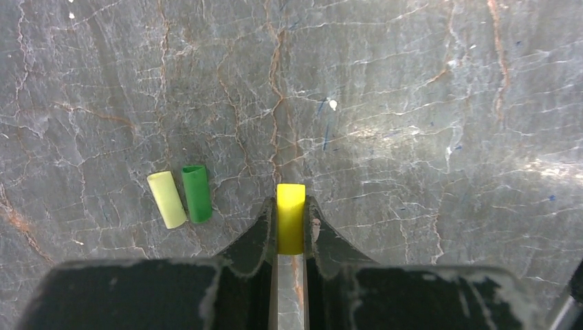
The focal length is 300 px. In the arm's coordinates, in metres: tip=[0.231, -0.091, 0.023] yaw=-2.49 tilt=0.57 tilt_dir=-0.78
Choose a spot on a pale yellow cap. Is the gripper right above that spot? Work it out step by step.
Pale yellow cap: pixel (161, 180)
Spot straight below the gripper: (294, 191)
Gap right in the image: about -0.071 m
Gap up in the image: about 0.008 m
Image right, in the arm's axes = (cos(yaw), sin(yaw)) = (cos(-2.49), sin(-2.49)) = (-0.795, -0.606)
Image up, in the arm's axes = (-sin(yaw), cos(yaw)) = (0.606, -0.795)
Move = gap right * image right + gap up * image up = -0.071 * (-0.795, -0.606) + 0.008 * (0.606, -0.795) = (0.061, 0.037) m
Goal = tip + move = (0.231, -0.091) + (0.061, 0.037) = (0.292, -0.054) m
Distance to move = sqrt(0.061^2 + 0.037^2) = 0.071 m
Lined up (within 0.02 m)? 0.071 >= 0.02, so no
